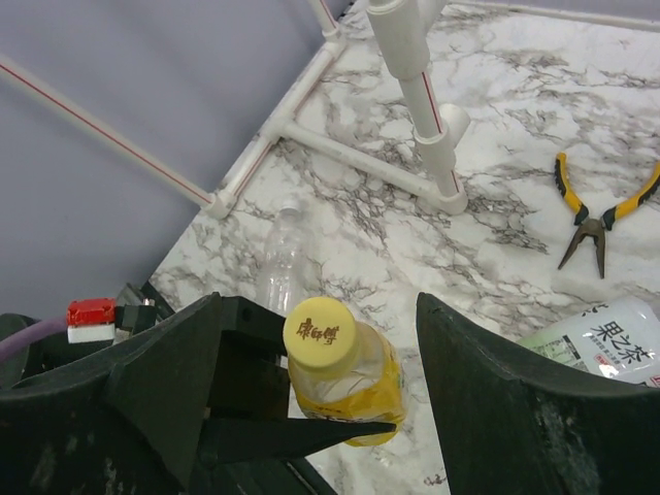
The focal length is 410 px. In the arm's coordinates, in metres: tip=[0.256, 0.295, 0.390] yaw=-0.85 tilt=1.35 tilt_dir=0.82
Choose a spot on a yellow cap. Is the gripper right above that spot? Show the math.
Yellow cap: at (322, 342)
Going straight down, the gripper lands at: (334, 314)
Offset right in the picture ≈ -0.004 m
Offset up in the picture ≈ -0.011 m
Picture right, in the arm's axes = (cos(yaw), sin(yaw)) = (cos(-0.85), sin(-0.85)) = (0.660, -0.751)
Picture up, in the arm's axes = (-sin(yaw), cos(yaw)) = (0.751, 0.660)
Move = offset right × picture right + offset up × picture up = -0.004 × (0.660, -0.751) + (-0.011) × (0.751, 0.660) = (-0.011, -0.004) m
New position = tip + move = (0.256, 0.295) + (-0.011, -0.004) = (0.245, 0.291) m
Length of the move = √((-0.011)² + (-0.004)²) = 0.012 m
Lined up (within 0.02 m)? 0.012 < 0.02, so yes
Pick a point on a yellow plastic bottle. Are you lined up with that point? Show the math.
Yellow plastic bottle: at (344, 368)
Going straight down, the gripper lands at: (334, 314)
Offset right in the picture ≈ -0.002 m
Offset up in the picture ≈ -0.019 m
Picture right, in the arm's axes = (cos(yaw), sin(yaw)) = (cos(-0.85), sin(-0.85)) = (0.660, -0.751)
Picture up, in the arm's axes = (-sin(yaw), cos(yaw)) = (0.751, 0.660)
Move = offset right × picture right + offset up × picture up = -0.002 × (0.660, -0.751) + (-0.019) × (0.751, 0.660) = (-0.016, -0.011) m
New position = tip + move = (0.256, 0.295) + (-0.016, -0.011) = (0.240, 0.284) m
Length of the move = √((-0.016)² + (-0.011)²) = 0.019 m
Lined up (within 0.02 m)? 0.019 < 0.02, so yes
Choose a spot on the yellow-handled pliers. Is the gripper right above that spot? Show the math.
Yellow-handled pliers: at (592, 227)
Going straight down, the gripper lands at: (334, 314)
Offset right in the picture ≈ 0.167 m
Offset up in the picture ≈ 0.173 m
Picture right, in the arm's axes = (cos(yaw), sin(yaw)) = (cos(-0.85), sin(-0.85)) = (0.660, -0.751)
Picture up, in the arm's axes = (-sin(yaw), cos(yaw)) = (0.751, 0.660)
Move = offset right × picture right + offset up × picture up = 0.167 × (0.660, -0.751) + 0.173 × (0.751, 0.660) = (0.240, -0.011) m
New position = tip + move = (0.256, 0.295) + (0.240, -0.011) = (0.496, 0.284) m
Length of the move = √(0.240² + (-0.011)²) = 0.240 m
Lined up (within 0.02 m)? 0.240 ≥ 0.02, so no
